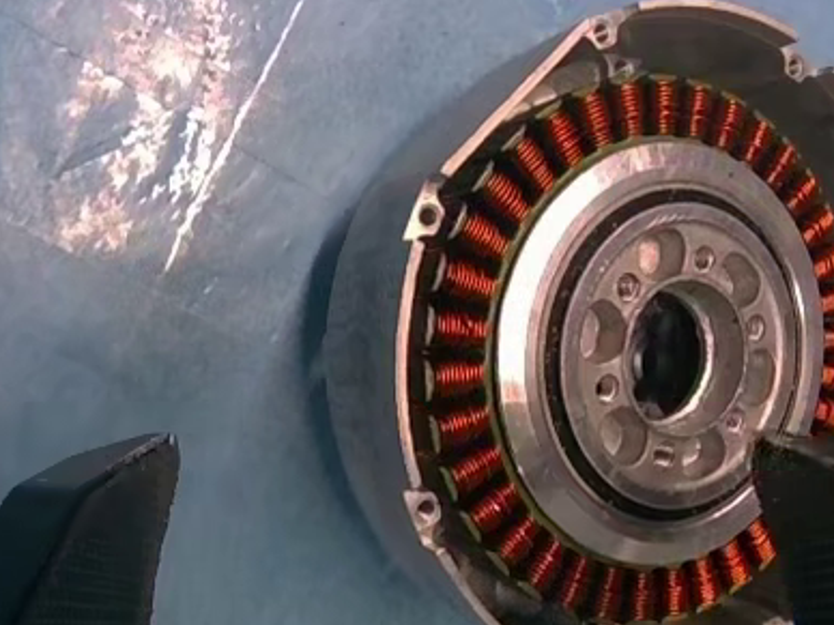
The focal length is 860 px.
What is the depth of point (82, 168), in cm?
12.0
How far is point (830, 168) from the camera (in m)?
0.150
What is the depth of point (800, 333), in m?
0.143
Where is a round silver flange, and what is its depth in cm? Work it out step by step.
Location: (660, 336)
Endpoints: (658, 140), (658, 563)
Apparent span = 563 - 140 = 423 px
True span ≈ 6.7 cm
Distance = focal length * true span / apparent span = 860 * 6.7 / 423 = 13.6 cm
